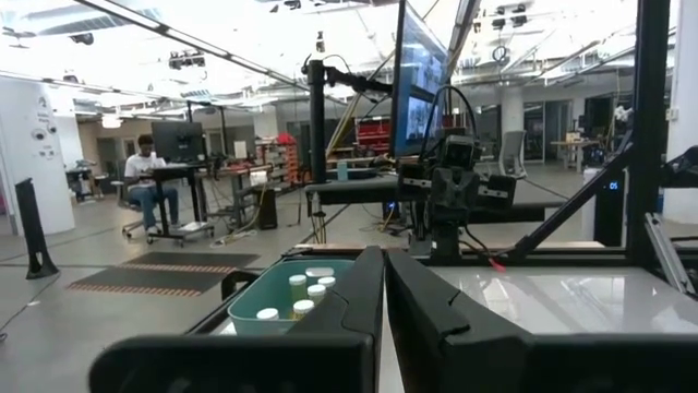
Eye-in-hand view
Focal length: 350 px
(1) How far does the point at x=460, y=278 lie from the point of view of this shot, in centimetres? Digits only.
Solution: 52.6
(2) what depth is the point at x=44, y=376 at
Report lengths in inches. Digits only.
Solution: 66.9
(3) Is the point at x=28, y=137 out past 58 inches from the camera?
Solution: Yes.
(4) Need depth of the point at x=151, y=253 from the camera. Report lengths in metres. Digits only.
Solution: 3.108
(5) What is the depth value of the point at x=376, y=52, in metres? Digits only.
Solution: 3.882
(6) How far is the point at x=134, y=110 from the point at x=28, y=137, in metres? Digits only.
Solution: 1.090
